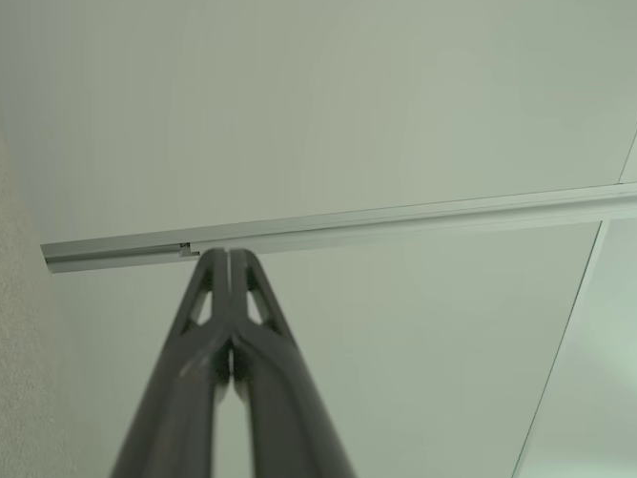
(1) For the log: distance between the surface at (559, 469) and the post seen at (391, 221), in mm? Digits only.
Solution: 1084
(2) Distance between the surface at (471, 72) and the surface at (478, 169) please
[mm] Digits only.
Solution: 174
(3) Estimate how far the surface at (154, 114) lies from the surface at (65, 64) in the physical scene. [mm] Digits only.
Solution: 142
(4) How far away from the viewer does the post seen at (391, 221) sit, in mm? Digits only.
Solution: 891
